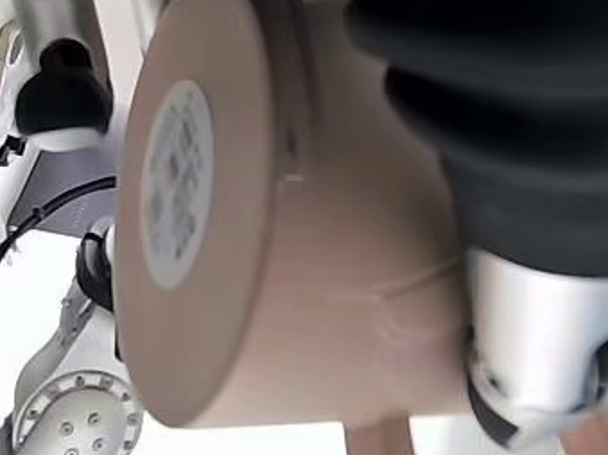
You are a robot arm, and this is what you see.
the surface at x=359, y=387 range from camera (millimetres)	87
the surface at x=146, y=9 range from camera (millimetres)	127
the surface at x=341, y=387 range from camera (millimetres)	86
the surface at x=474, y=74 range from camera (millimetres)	55
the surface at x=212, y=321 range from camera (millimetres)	87
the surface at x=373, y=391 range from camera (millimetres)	88
